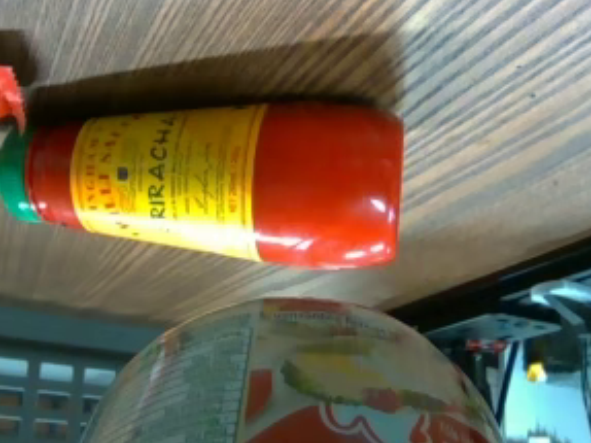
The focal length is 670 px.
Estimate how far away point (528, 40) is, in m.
0.218
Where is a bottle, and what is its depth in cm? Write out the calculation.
Pixel: (262, 184)
Edges: (172, 243), (181, 112)
Span in pixels = sqrt((181 - 172)^2 + (243 - 112)^2) = 131 px
True span ≈ 4.8 cm
Depth = focal length * true span / span in pixels = 670 * 4.8 / 131 = 24.5 cm
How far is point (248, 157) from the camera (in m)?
0.227
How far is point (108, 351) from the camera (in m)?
0.569
